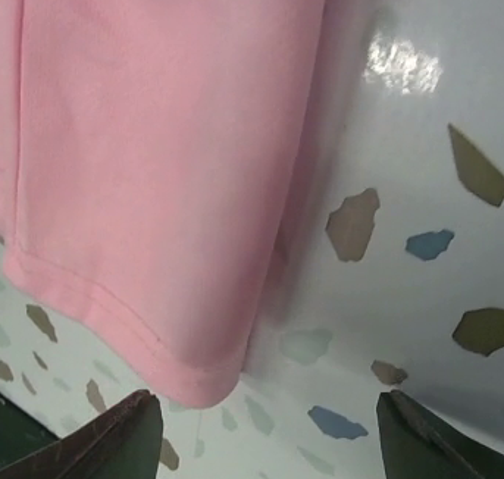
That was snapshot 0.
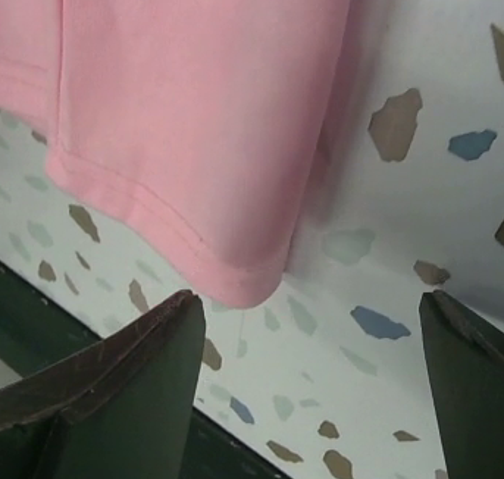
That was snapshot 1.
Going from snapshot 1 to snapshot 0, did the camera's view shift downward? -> No
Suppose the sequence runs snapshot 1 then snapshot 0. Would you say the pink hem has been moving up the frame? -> No
